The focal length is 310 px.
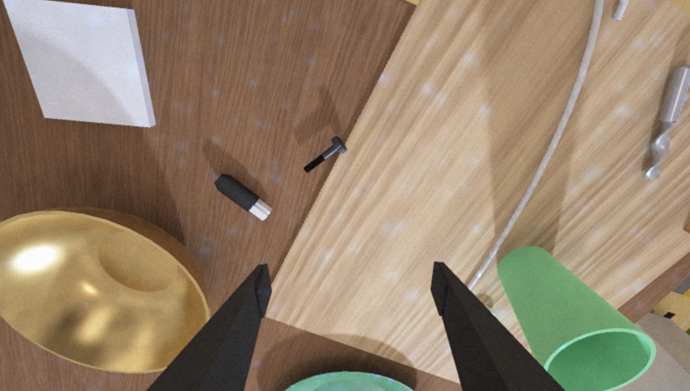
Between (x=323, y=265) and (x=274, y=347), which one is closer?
(x=323, y=265)

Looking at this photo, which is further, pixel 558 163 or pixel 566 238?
pixel 566 238

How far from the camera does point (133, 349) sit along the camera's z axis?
1.026ft

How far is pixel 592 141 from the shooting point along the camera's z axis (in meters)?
0.25

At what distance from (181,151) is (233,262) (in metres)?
0.12

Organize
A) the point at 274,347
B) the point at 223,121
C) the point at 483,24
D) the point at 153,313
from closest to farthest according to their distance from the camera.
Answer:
the point at 483,24 → the point at 223,121 → the point at 153,313 → the point at 274,347

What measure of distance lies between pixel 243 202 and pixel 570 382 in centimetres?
29.5

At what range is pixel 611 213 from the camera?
27.7 centimetres

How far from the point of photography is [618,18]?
0.669ft

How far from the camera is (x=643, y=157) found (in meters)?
0.25

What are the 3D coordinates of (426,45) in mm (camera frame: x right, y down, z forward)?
(57, -105, 217)

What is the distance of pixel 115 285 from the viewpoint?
320 mm

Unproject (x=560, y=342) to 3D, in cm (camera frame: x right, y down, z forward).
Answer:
(14.6, 10.0, 20.9)

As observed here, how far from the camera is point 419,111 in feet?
0.78

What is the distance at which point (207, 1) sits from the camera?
0.21 m

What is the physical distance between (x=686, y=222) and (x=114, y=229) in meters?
0.53

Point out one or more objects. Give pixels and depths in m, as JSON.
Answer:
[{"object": "tile", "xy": [83, 61], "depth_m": 0.219}, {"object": "bowl", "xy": [99, 287], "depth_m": 0.316}, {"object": "bolt", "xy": [336, 147], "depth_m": 0.237}, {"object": "plug", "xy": [242, 196], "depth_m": 0.261}, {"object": "cup", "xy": [568, 319], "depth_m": 0.215}]

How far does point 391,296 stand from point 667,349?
1.32 m
